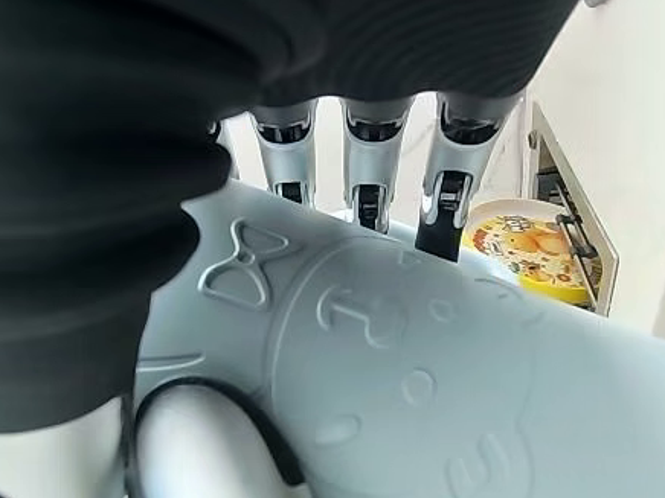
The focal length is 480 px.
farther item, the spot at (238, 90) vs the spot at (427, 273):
The spot at (427, 273).
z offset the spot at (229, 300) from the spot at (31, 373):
4.4 centimetres.
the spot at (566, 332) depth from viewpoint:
10.8 centimetres.
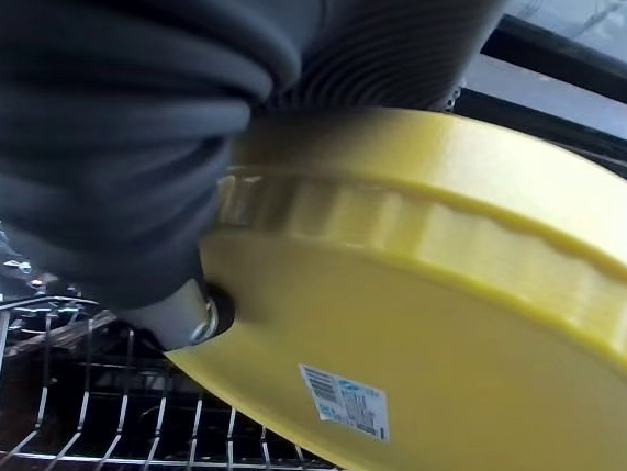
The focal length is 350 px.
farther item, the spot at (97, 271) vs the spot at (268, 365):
The spot at (268, 365).
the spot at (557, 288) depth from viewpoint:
6.9 centimetres.
